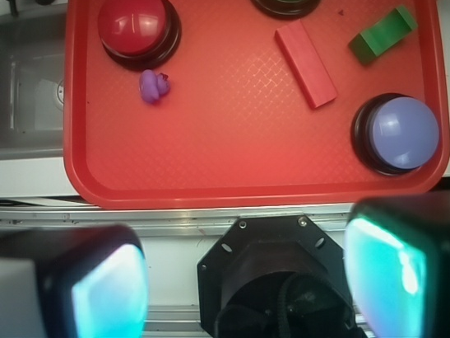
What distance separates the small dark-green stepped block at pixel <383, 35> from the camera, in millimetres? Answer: Approximately 280 mm.
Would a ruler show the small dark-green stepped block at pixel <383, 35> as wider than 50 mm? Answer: No.
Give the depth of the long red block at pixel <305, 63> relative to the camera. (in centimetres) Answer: Approximately 28.6 cm.
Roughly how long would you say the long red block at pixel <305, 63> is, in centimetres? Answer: Approximately 9.3 cm.
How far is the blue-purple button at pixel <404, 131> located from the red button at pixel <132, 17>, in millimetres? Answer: Approximately 292 mm.
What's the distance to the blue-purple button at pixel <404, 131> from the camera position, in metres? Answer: Approximately 0.261 m.
